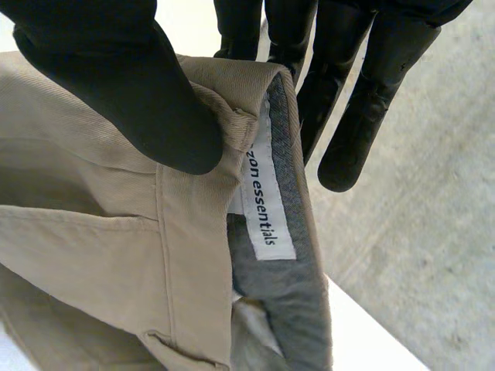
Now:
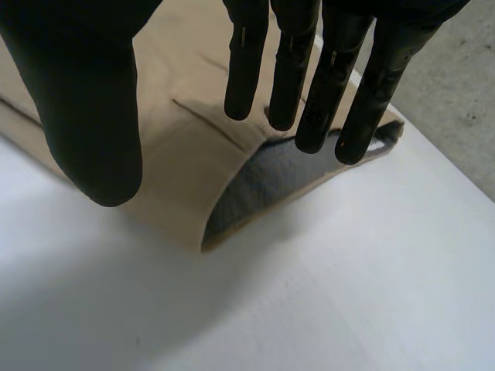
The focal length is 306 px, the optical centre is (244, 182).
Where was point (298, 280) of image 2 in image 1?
out of view
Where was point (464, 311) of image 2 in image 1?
out of view
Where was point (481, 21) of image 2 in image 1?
[435, 246]
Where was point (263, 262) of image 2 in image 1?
out of view
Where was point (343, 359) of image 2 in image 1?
out of view
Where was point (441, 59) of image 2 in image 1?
[409, 276]
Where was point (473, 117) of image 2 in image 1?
[459, 339]
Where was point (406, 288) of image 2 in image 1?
out of view
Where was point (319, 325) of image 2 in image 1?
out of view
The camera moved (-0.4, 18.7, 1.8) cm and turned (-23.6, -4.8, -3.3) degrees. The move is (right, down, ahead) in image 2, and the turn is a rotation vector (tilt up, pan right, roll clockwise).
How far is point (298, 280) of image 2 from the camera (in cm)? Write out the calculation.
Match in image 1: out of view, so can't triangulate
Estimated depth: about 21.8 cm
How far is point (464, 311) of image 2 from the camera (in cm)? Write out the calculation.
Match in image 1: out of view, so can't triangulate
Estimated depth: about 30.8 cm
